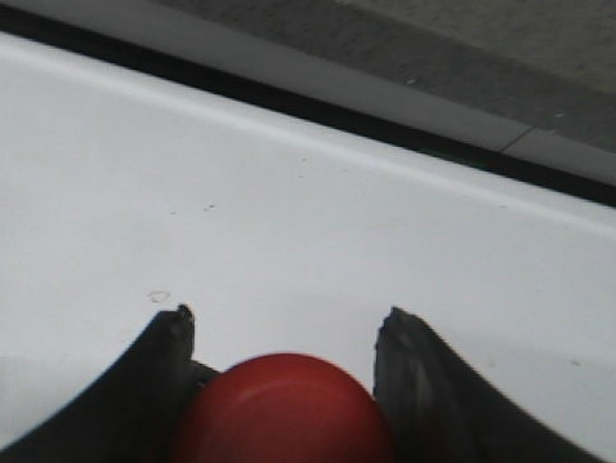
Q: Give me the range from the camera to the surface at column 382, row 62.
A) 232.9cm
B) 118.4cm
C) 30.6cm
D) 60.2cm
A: C)
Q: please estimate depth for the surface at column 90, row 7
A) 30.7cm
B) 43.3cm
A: A)
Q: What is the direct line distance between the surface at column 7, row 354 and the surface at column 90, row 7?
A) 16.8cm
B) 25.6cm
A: A)
